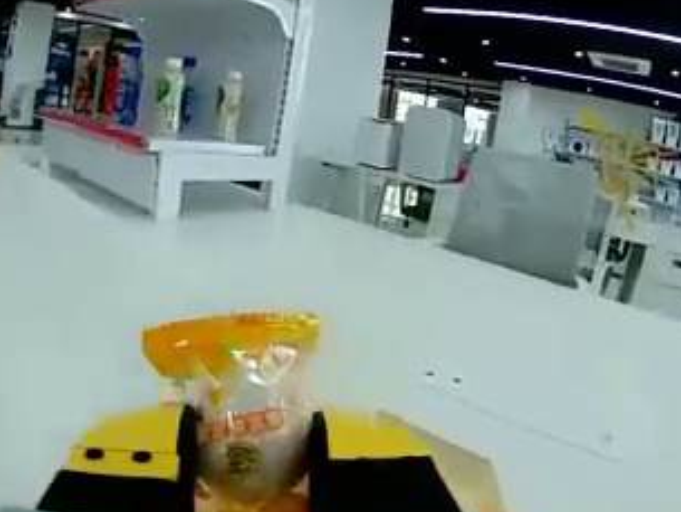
Question: The spot at pixel (586, 387) closer than the spot at pixel (324, 106)?
Answer: Yes.

Question: How much distance separates the camera from the spot at pixel (454, 300)? (in inches)
Answer: 31.8 inches.

Question: I need to know which is nearer the camera, the spot at pixel (195, 457) or the spot at pixel (586, 175).
Answer: The spot at pixel (195, 457).

Question: Tell me how far into the scene the spot at pixel (554, 97) sits, measured from the camera. (in inches)
Answer: 246.1 inches.

Question: How far away does the spot at pixel (467, 365) sit from the point where this was shot? (in inches)
Answer: 22.7 inches.

Question: I need the actual distance from the spot at pixel (324, 106) to the spot at pixel (586, 175), not the on-screen one. (in inches)
Answer: 81.5 inches.

